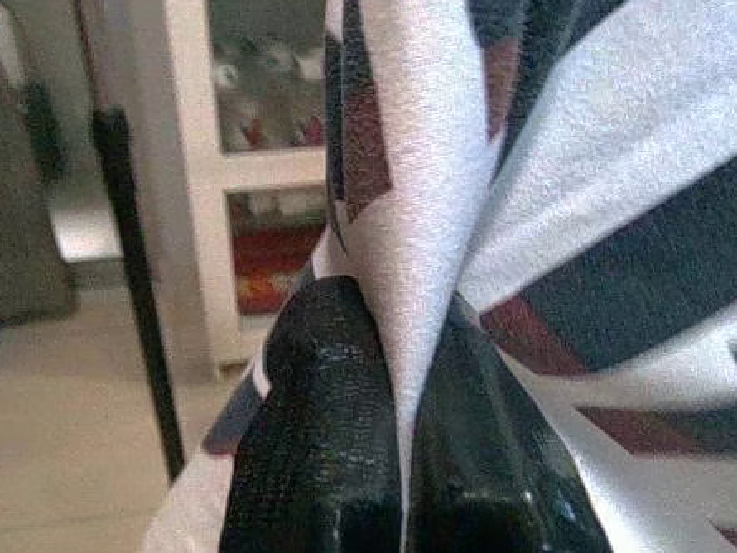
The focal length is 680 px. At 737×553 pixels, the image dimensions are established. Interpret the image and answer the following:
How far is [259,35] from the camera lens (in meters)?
1.050

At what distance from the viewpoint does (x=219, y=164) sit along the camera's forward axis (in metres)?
1.086

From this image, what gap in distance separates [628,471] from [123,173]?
1.742ft

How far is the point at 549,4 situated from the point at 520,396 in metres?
0.041

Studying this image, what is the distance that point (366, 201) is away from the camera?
6.9cm

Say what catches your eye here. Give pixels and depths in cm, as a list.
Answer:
- shirt [411, 278]: 6.9 cm

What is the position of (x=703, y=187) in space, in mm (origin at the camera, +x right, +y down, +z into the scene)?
(41, -11, 85)

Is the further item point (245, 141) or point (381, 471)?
point (245, 141)

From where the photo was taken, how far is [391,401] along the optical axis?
0.067 meters

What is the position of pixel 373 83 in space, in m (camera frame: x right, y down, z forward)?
(0.000, -0.018, 0.064)

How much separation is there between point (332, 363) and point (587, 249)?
4.4cm

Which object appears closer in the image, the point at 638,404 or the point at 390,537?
the point at 390,537

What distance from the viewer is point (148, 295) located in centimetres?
62.5

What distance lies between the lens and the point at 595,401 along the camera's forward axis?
10.3 centimetres

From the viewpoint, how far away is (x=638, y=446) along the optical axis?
0.106 meters

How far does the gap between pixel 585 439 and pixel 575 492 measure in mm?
45

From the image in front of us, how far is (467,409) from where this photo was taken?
66mm

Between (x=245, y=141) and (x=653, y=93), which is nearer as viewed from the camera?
(x=653, y=93)
